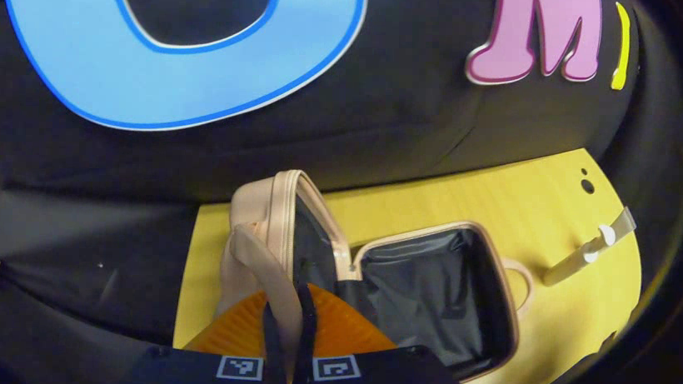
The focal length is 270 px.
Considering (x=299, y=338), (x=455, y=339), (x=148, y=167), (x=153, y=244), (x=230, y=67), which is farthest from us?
(x=153, y=244)

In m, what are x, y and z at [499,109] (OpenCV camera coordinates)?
(0.227, -0.120, 0.313)

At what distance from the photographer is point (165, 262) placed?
528 millimetres

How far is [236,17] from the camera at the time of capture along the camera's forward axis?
0.446 feet

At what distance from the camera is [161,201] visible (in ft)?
1.377

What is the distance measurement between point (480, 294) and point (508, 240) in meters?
0.160

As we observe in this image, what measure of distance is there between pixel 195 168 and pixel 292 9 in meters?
0.258

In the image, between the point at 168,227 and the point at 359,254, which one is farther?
the point at 168,227

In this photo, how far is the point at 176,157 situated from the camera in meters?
0.274

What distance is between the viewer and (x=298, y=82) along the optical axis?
0.199 m

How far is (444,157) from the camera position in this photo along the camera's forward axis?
1.418ft

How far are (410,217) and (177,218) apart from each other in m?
0.490

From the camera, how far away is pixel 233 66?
16.8cm

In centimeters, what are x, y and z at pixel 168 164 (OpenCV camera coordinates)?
(-21.4, -3.5, 28.6)

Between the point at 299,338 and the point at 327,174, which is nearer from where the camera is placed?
the point at 299,338

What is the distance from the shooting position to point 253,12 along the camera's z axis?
0.136 metres

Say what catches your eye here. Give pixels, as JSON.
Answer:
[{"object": "pump bottle", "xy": [603, 236]}]

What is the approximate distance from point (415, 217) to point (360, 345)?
454 millimetres
